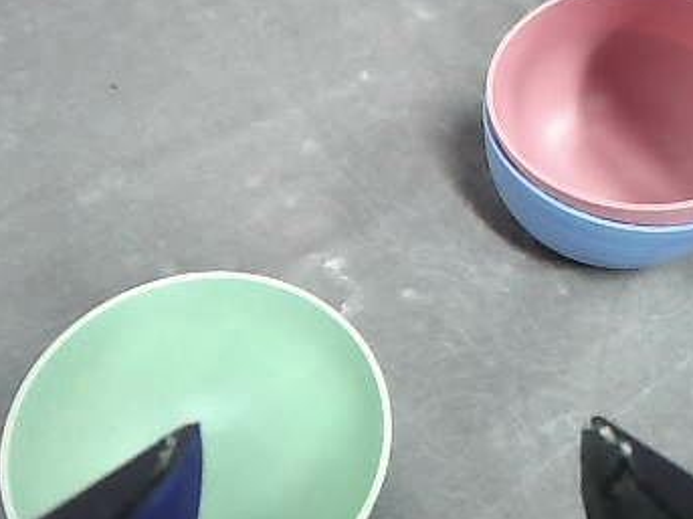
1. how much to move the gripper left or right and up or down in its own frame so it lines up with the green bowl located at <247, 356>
Left 2.7 inches, down 4.5 inches
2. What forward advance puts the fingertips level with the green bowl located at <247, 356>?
~10.5 inches
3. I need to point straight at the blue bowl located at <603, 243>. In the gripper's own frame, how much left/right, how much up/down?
Right 4.0 inches, down 3.0 inches
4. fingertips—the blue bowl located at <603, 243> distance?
~13.2 inches
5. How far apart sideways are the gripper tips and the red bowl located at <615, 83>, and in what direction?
Right 5.0 inches
